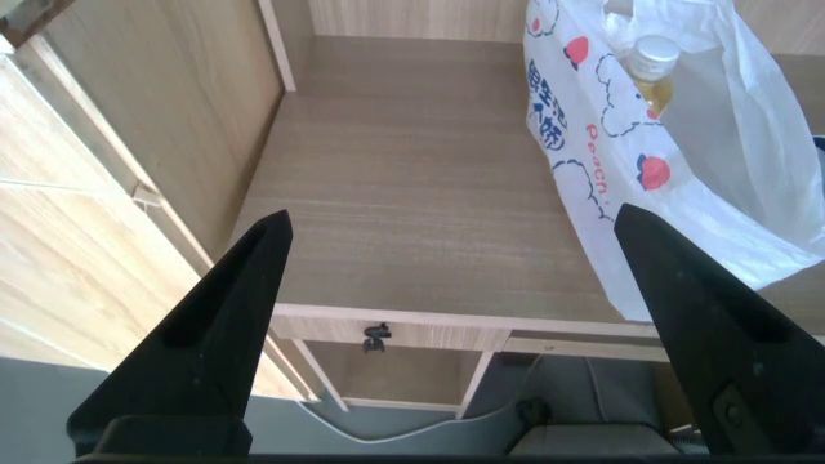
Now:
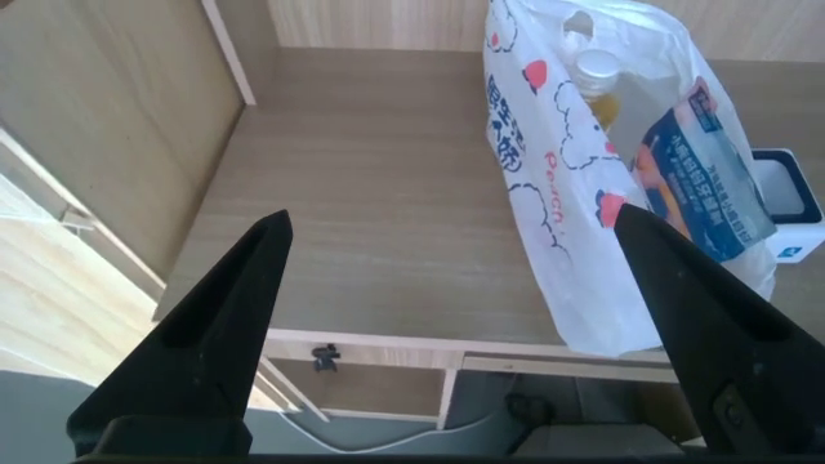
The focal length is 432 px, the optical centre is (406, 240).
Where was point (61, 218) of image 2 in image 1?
[132, 193]
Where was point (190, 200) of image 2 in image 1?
[236, 182]
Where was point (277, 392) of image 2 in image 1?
[301, 381]
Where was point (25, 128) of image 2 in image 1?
[108, 101]
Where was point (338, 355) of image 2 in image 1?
[389, 334]
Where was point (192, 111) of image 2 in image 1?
[241, 94]
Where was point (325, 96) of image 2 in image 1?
[363, 83]
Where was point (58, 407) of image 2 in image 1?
[78, 396]
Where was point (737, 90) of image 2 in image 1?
hidden
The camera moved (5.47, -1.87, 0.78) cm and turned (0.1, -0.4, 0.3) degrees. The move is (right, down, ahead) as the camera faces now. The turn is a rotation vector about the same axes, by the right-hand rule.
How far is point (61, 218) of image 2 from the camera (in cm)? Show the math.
Same point in image 1: (132, 193)
Lens distortion: small
With the camera's turn undone = (132, 193) rotated by (-0.1, 0.4, -0.3) degrees = (136, 195)
Parallax in x = 136 - 61 = 75 px
Pixels from centre = 136 - 406 = -270 px
Depth = (focal length × move right - pixels from centre × move ahead) / parallax = (432 × 5.47 - (-270) × 0.78) / 75 = (2363.04 - (-210.6)) / 75 = 2573.64 / 75 = 34.3 cm
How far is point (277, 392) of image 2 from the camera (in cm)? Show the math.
Same point in image 1: (301, 381)
Lens distortion: small
With the camera's turn undone = (301, 381) rotated by (-0.1, 0.4, -0.3) degrees = (305, 382)
Parallax in x = 305 - 277 = 28 px
Pixels from centre = 305 - 406 = -101 px
Depth = (focal length × move right - pixels from centre × move ahead) / parallax = (432 × 5.47 - (-101) × 0.78) / 28 = (2363.04 - (-78.78)) / 28 = 2441.82 / 28 = 87.2 cm
